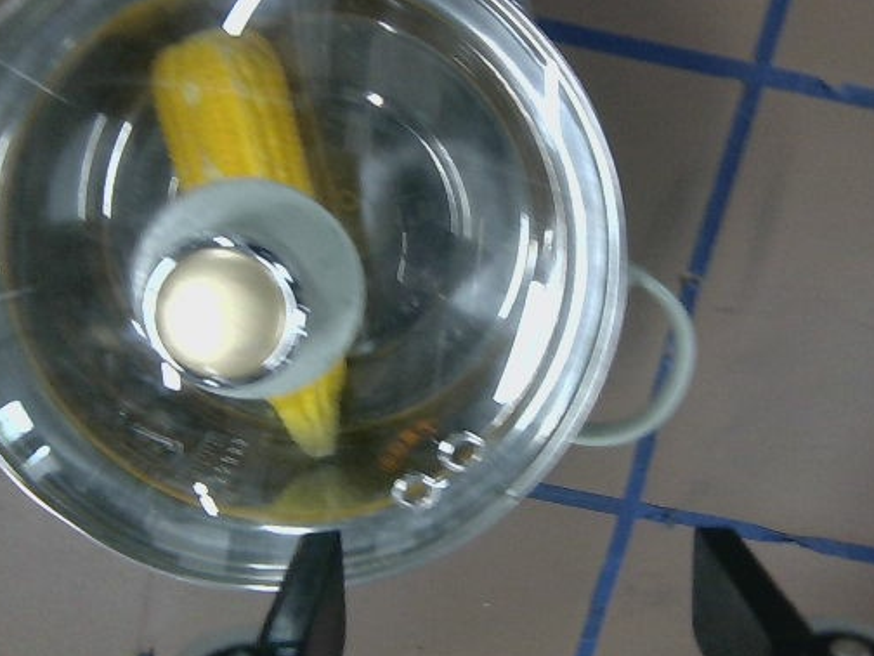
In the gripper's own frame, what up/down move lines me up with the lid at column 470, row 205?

6.6 centimeters up

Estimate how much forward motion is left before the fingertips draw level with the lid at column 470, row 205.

20.4 centimeters

